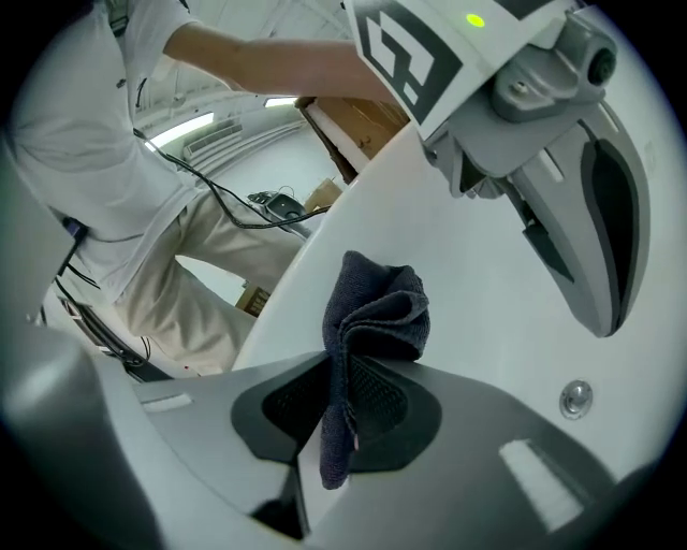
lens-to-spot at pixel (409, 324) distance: 9.4cm
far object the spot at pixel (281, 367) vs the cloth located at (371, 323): The cloth located at (371, 323)
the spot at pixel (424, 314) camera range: 9.5cm
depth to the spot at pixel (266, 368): 7.2cm
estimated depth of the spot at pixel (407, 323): 9.4cm
